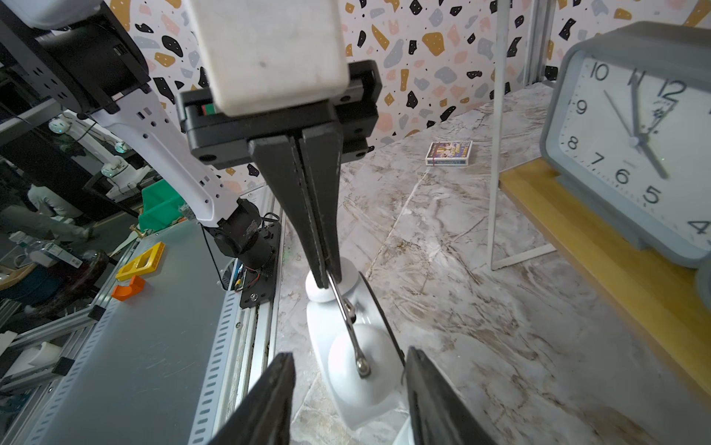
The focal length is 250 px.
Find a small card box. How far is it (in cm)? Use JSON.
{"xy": [447, 154], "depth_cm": 54.2}
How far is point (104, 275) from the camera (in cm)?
119.8
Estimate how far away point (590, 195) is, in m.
0.21
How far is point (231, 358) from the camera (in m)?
0.42
